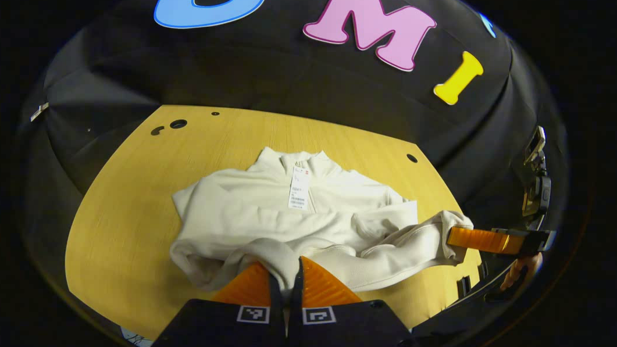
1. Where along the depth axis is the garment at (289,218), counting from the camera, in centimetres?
about 32.8 cm
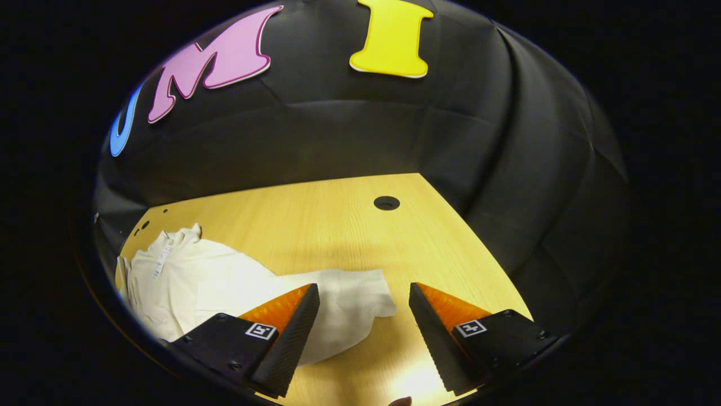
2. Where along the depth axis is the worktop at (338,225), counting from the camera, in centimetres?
about 29.8 cm
